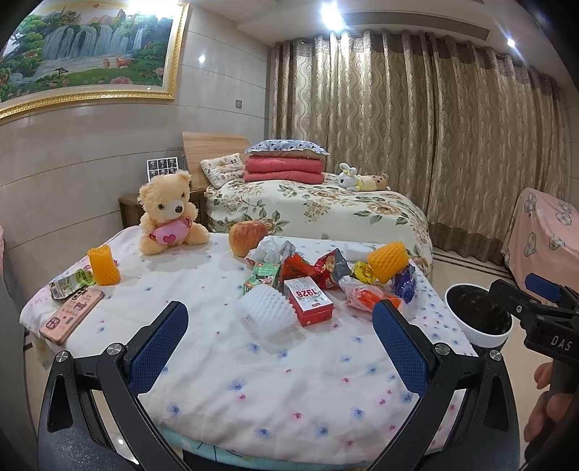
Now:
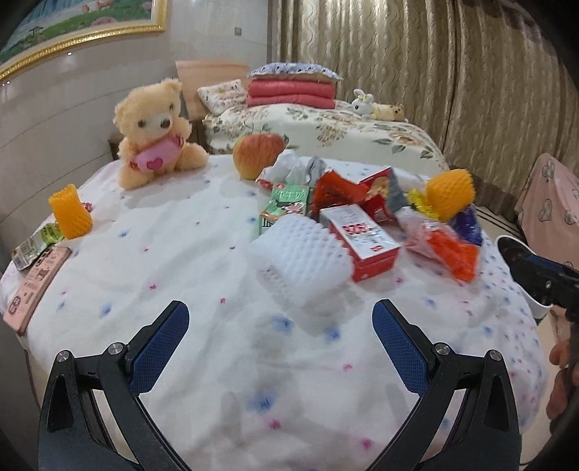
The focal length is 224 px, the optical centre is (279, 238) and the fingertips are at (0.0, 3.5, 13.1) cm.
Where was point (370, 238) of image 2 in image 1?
[314, 299]
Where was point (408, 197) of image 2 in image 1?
[353, 268]
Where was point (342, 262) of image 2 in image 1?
[287, 312]
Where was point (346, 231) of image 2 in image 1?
[298, 295]
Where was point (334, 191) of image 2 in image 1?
[295, 268]
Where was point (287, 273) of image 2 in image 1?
[257, 320]
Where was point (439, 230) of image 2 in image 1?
[366, 291]
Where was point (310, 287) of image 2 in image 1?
[269, 327]
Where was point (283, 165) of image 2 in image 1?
[262, 249]
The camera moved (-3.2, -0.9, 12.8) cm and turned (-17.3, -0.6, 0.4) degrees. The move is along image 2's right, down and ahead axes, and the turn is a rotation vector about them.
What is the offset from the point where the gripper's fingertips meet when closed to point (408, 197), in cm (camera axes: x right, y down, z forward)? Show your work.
Same point in image 1: (353, 268)
Lens distortion: too large to triangulate
Depth: about 25.4 cm
Right of the camera: about 17.0 cm
Down from the camera: about -5.4 cm
From the fingertips = (right, down, depth) - fingertips = (17.0, -5.4, 25.4) - (0.0, 3.5, 13.1) = (17.0, -8.9, 12.3) cm
Is that point where the fingertips would close? no
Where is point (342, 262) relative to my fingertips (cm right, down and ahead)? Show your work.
Same point in image 1: (287, 312)
Lens distortion: small
With the camera's turn undone = (287, 312) rotated by (17.3, 0.6, -0.4) degrees = (289, 242)
Disparity in x = 289 - 342 = -53 px
Pixels from centre = 289 - 279 = 10 px
Depth = (focal length * move right - pixels from centre * move ahead) / disparity = (224 * (-3.2) - 10 * 12.8) / (-53) = (-716.8 - 128) / (-53) = -844.8 / (-53) = 15.9 cm
Right of the camera: about 4.7 cm
Down from the camera: about 1.8 cm
From the fingertips = (right, down, depth) - fingertips = (4.7, 1.8, 15.9) - (0.0, 3.5, 13.1) = (4.7, -1.7, 2.8) cm
Is that point where the fingertips would close? no
